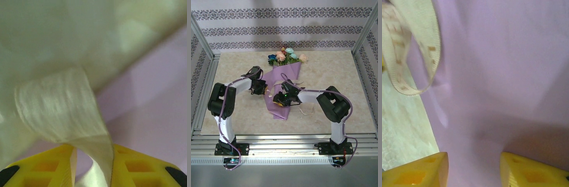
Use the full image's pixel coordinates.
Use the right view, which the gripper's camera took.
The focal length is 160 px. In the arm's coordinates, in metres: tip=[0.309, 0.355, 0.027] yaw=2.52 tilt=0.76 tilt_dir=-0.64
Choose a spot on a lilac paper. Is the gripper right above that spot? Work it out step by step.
Lilac paper: pixel (514, 72)
Spot straight below the gripper: (490, 146)
Offset right in the image: about 0.011 m
Offset up in the image: about 0.051 m
Image right, in the arm's axes = (cos(yaw), sin(yaw)) = (cos(2.52), sin(2.52)) = (-0.813, 0.582)
Image up, in the arm's axes = (-sin(yaw), cos(yaw)) = (-0.582, -0.813)
Move = offset right * image right + offset up * image up = 0.011 * (-0.813, 0.582) + 0.051 * (-0.582, -0.813) = (-0.039, -0.035) m
Goal = tip + move = (0.309, 0.355) + (-0.039, -0.035) = (0.270, 0.320) m
Distance to move = sqrt((-0.039)^2 + (-0.035)^2) = 0.052 m
Lined up (within 0.02 m)? 0.052 >= 0.02, so no
